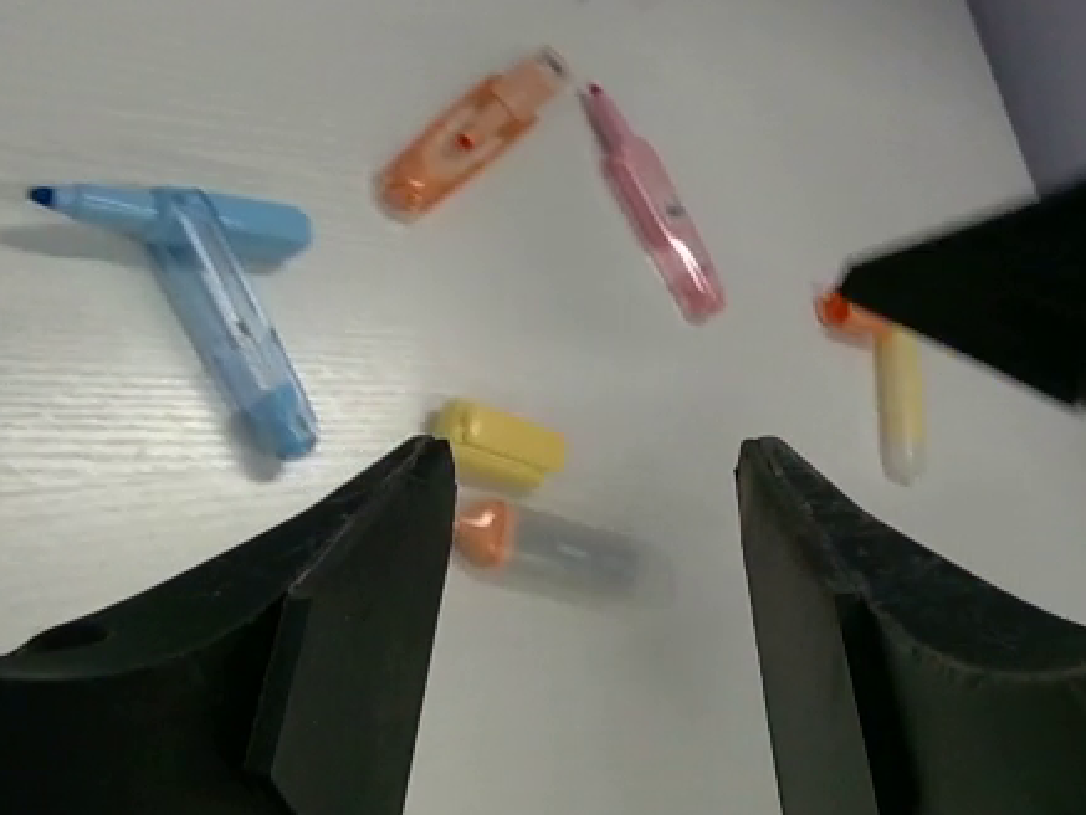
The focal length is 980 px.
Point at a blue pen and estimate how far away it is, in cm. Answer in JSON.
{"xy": [212, 296], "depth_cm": 28.0}
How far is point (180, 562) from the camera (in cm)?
26.3
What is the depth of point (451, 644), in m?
0.307
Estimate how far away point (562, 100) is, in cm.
43.4
